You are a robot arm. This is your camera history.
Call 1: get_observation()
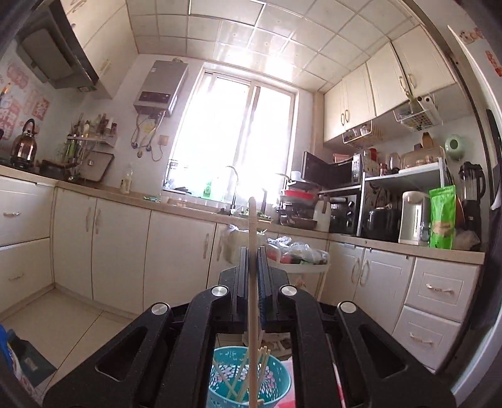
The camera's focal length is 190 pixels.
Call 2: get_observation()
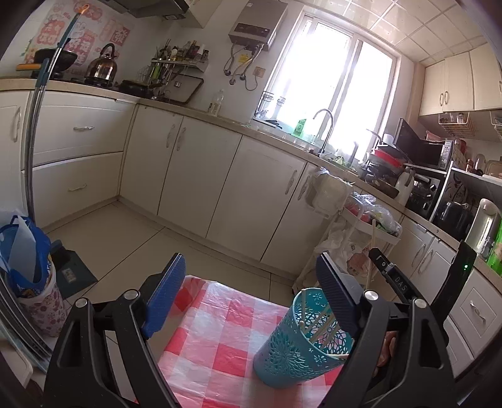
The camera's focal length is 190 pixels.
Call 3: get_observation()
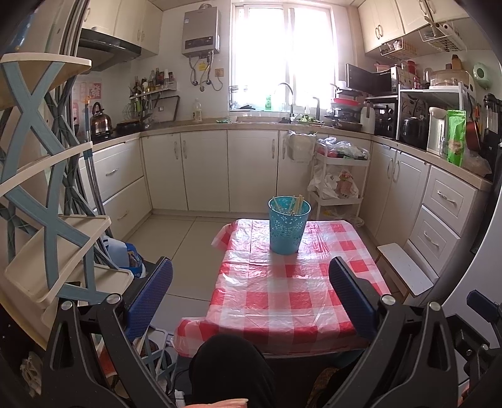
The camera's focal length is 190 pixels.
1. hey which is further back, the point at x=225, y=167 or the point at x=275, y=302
point at x=225, y=167
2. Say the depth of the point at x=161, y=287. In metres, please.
0.10
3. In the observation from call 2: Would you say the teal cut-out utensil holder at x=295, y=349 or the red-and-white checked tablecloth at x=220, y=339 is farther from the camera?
red-and-white checked tablecloth
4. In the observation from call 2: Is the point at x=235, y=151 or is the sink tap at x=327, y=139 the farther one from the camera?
sink tap at x=327, y=139
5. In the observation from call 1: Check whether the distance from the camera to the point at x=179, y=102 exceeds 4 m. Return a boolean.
false
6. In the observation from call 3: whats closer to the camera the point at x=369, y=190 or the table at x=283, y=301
table at x=283, y=301
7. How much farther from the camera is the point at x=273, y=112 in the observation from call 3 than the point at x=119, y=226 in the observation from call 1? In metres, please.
0.83
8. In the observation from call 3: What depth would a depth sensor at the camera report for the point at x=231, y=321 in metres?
0.38
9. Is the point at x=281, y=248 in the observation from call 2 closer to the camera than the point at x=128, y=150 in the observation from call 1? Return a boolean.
true
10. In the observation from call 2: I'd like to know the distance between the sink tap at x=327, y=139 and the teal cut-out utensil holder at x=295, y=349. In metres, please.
1.44
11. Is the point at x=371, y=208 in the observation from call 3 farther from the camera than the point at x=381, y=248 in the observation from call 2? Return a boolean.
true
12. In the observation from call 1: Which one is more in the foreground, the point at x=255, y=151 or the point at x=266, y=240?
point at x=266, y=240
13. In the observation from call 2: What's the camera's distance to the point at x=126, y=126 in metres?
0.99
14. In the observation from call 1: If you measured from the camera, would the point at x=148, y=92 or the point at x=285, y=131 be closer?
point at x=148, y=92
